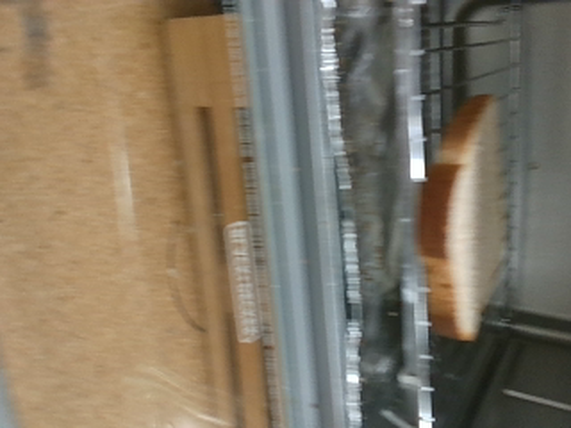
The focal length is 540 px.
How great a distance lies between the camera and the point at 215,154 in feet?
0.950

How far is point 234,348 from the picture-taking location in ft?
1.060

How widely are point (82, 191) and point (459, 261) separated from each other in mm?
175

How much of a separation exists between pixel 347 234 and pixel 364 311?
109 millimetres

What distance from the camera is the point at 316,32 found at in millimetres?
248

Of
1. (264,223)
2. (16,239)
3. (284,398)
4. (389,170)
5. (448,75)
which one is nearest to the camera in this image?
(16,239)

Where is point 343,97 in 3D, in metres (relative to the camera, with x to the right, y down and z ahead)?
(0.029, -0.066, 0.317)

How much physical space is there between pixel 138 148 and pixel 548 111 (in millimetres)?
312

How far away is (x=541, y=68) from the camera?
0.414 m

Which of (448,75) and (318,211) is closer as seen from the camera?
(318,211)

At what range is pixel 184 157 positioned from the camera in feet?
0.986

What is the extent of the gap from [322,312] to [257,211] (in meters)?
0.067

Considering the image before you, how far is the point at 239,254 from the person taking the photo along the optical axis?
0.845 ft

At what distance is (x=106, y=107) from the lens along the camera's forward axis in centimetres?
25.7

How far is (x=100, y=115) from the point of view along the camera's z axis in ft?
0.837

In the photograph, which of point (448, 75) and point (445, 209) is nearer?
point (445, 209)

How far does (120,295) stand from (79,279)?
2.7cm

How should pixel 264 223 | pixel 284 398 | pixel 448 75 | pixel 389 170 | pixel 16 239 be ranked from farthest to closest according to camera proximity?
pixel 448 75, pixel 389 170, pixel 284 398, pixel 264 223, pixel 16 239

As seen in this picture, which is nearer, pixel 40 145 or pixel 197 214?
pixel 40 145

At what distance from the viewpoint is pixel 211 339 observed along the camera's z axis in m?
0.331

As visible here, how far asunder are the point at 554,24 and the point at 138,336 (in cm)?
35.7

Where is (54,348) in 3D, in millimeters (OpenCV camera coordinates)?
(-107, 61, 246)

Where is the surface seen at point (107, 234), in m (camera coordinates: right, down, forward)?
(-0.090, 0.011, 0.265)
